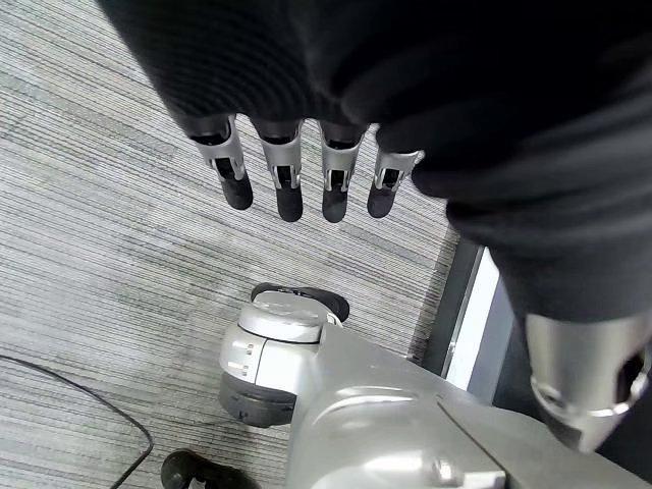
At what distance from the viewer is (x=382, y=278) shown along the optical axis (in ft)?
2.263

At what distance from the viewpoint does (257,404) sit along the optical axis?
0.794ft

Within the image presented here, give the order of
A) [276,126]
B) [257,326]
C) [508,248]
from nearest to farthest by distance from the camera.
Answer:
[508,248] < [276,126] < [257,326]

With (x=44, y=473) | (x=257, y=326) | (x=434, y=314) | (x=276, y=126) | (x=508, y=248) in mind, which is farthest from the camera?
(x=434, y=314)

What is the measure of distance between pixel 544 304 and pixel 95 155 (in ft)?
2.237

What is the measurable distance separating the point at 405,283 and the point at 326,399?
1.957ft

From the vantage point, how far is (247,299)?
598 mm

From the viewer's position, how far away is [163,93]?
0.263 ft

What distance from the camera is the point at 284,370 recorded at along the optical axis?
235mm

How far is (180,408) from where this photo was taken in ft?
1.821

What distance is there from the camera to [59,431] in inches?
19.71

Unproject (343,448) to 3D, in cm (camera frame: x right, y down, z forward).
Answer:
(0.4, 6.2, 10.7)

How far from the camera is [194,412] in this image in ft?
1.841

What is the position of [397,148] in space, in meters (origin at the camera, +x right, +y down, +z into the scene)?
(0.014, -0.024, 0.067)

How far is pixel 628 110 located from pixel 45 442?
28.79 inches

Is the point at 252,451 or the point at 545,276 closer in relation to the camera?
the point at 545,276

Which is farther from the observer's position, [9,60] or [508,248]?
[9,60]

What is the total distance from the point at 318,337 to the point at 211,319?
1.261 ft

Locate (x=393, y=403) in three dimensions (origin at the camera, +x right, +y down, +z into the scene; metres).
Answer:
(0.025, 0.057, 0.129)

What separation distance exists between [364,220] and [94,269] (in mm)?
500

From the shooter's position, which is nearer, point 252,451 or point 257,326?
point 257,326

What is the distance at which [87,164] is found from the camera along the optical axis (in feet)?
1.770

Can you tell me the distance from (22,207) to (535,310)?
70.2 cm
